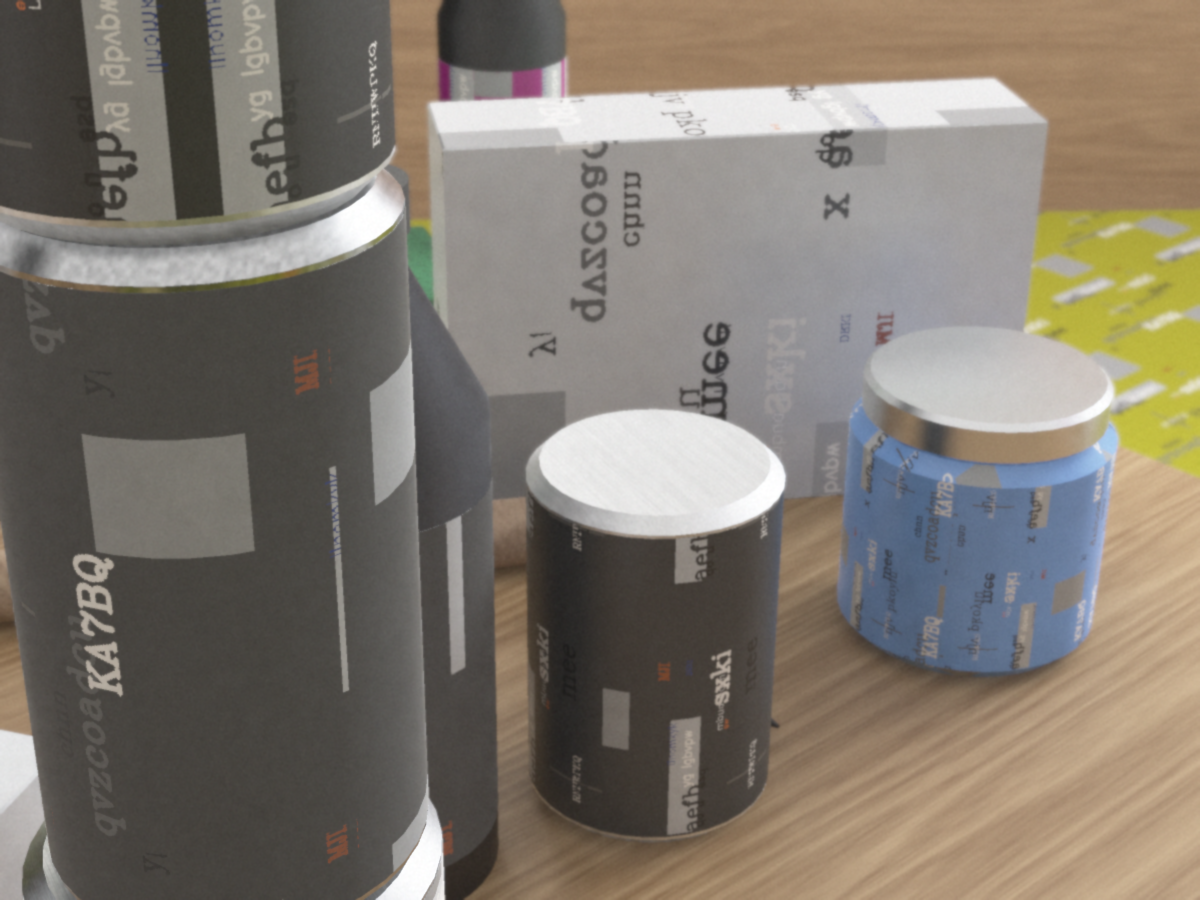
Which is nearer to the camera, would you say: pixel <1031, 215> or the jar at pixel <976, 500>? The jar at pixel <976, 500>
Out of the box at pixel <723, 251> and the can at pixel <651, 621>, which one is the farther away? The box
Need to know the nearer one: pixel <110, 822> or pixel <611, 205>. Pixel <110, 822>
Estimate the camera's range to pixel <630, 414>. Around 58.3cm
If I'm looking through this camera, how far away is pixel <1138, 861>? Around 57.1cm
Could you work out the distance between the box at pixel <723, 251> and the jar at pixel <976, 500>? Around 14.9cm
